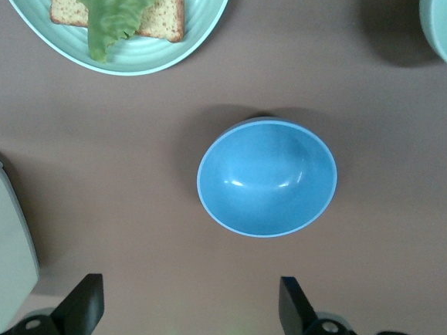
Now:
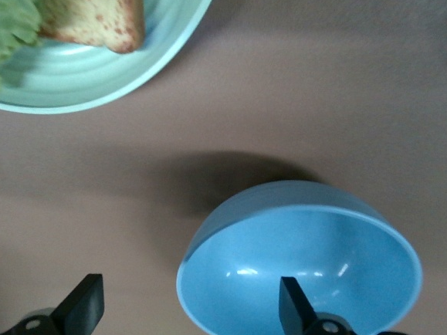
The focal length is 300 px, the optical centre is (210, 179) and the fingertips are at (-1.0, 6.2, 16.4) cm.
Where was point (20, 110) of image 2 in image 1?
[111, 73]
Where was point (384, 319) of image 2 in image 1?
[317, 210]
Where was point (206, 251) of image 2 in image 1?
[214, 158]
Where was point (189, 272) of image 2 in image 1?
[204, 173]
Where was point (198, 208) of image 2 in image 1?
[209, 142]
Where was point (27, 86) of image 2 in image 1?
[116, 61]
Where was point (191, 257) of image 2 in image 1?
[205, 160]
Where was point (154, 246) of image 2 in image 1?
[179, 174]
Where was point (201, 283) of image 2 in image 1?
[211, 183]
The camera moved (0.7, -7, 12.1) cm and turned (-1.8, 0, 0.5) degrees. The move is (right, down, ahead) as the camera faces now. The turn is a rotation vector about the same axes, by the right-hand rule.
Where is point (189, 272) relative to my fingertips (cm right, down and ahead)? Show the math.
In image 1: (204, 173)
Lens distortion: small
Corrected for the turn = (204, 173) rotated by (1.8, 0, -0.5) degrees = (204, 164)
Disparity in y = 164 - 272 = -108 px
Pixels from centre = 164 - 179 = -15 px
Depth = (focal length · move down - pixels from centre · move ahead) / disparity = (300 · (-7) - (-15) · 12.1) / (-108) = (-2100 - (-181.5)) / (-108) = -1918.5 / (-108) = 17.8 cm
Right of the camera = (x - centre x) · depth / focal length = (189 - 210) · 17.8 / 300 = -1.2 cm
Down from the camera = (y - centre y) · depth / focal length = (272 - 179) · 17.8 / 300 = 5.5 cm
Offset = (right, down, depth) - fingertips = (-1.2, 5.5, 17.8) - (-1.0, 6.2, 16.4) = (-0.2, -0.7, 1.4) cm
Would the fingertips close on that exact spot? maybe
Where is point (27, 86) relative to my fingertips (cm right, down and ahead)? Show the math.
In image 1: (116, 61)
Lens distortion: small
Corrected for the turn = (116, 61) rotated by (1.8, 0, -0.5) degrees = (114, 51)
Disparity in x = 114 - 27 = 87 px
Pixels from centre = 114 - 210 = -96 px
Depth = (focal length · move right - pixels from centre · move ahead) / disparity = (300 · 0.7 - (-96) · 12.1) / 87 = (210 - (-1161.6)) / 87 = 1371.6 / 87 = 15.8 cm
Right of the camera = (x - centre x) · depth / focal length = (27 - 210) · 15.8 / 300 = -9.6 cm
Down from the camera = (y - centre y) · depth / focal length = (86 - 179) · 15.8 / 300 = -4.9 cm
Offset = (right, down, depth) - fingertips = (-9.6, -4.9, 15.8) - (-1.0, 6.2, 16.4) = (-8.6, -11.1, -0.6) cm
Would the fingertips close on that exact spot? no
